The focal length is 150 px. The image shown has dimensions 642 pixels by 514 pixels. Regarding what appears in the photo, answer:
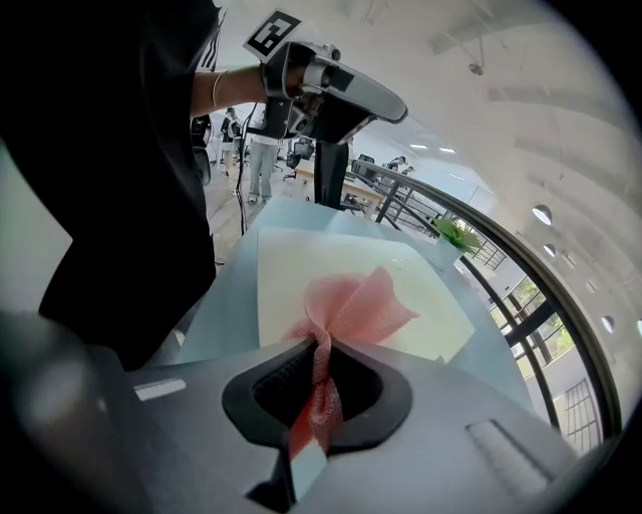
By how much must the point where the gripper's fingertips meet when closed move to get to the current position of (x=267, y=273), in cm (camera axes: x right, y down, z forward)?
(-4.4, -3.9, 4.0)

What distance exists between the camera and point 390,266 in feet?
0.741

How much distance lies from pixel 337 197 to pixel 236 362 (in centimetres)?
55.5

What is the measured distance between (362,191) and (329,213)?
36.67 inches

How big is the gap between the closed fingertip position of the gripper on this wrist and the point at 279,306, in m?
0.035

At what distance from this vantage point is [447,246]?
0.402m

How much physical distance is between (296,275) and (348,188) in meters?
1.273

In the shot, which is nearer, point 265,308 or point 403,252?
point 265,308

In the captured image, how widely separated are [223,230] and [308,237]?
1688 millimetres

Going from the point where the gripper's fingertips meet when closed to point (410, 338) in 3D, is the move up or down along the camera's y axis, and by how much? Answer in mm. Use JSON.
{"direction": "down", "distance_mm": 31}

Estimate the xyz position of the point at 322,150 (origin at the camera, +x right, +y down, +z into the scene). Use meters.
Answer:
(0.017, -0.479, 0.579)

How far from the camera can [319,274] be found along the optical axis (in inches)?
6.63

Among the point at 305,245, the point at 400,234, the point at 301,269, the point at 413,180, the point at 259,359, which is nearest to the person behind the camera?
the point at 259,359

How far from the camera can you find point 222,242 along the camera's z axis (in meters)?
1.374

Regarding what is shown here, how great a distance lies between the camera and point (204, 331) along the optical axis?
5.24 inches

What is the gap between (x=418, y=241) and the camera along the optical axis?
1.962 ft

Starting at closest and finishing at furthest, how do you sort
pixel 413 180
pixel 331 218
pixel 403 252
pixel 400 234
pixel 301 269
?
pixel 301 269
pixel 403 252
pixel 331 218
pixel 400 234
pixel 413 180

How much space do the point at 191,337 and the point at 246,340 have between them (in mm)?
62

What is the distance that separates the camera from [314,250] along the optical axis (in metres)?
0.201

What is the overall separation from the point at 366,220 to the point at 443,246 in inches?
11.46

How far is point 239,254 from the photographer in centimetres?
23.7

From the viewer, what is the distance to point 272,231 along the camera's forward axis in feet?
0.677

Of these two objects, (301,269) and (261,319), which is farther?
(301,269)

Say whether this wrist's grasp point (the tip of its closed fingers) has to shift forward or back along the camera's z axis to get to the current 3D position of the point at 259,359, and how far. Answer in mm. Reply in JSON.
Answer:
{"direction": "back", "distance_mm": 44}

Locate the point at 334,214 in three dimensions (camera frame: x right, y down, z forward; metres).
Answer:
(0.055, -0.156, 0.508)

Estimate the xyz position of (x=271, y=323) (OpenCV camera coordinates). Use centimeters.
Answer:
(-3.7, 5.1, 11.2)

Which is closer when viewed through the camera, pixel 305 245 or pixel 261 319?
pixel 261 319
